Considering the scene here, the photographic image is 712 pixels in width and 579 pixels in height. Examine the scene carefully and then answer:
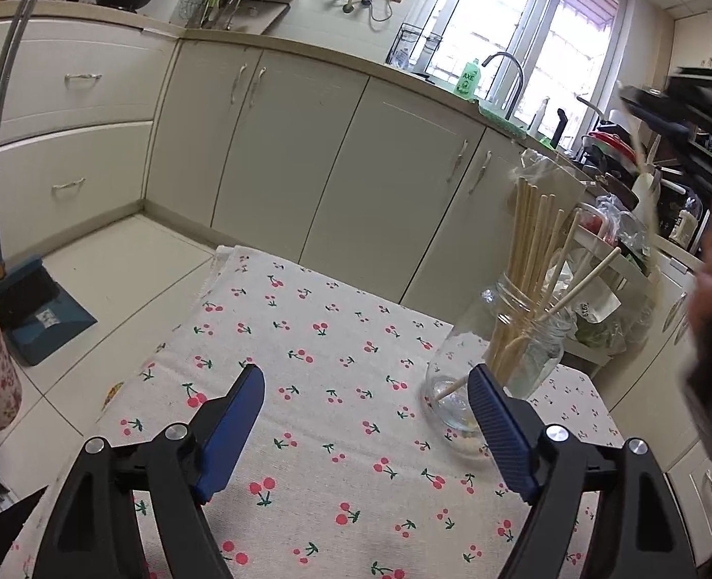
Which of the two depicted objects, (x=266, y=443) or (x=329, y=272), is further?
(x=329, y=272)

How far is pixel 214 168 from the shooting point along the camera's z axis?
96.5 cm

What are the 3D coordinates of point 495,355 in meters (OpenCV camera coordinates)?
(0.091, 0.044, 0.188)

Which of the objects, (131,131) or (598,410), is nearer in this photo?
(598,410)

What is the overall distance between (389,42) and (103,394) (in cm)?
164.4

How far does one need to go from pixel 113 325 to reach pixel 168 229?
22.15 inches

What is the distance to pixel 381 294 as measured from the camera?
1.076 metres

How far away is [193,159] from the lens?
3.139 ft

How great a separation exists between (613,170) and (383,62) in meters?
1.105

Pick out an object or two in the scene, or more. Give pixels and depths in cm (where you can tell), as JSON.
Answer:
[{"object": "clear glass jar", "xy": [504, 356]}, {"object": "cherry-print cloth", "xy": [346, 413], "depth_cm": 20.2}]

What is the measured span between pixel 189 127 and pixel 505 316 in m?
1.160

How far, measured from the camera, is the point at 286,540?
0.113m

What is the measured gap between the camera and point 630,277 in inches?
24.35

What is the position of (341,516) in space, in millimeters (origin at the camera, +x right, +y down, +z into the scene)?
(-8, 120, 136)

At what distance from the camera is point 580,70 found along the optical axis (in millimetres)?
1038

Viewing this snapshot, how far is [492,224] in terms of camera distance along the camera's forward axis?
2.897ft

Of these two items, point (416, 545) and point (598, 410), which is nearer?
point (416, 545)

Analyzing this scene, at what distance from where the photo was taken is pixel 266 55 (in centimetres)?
76.2
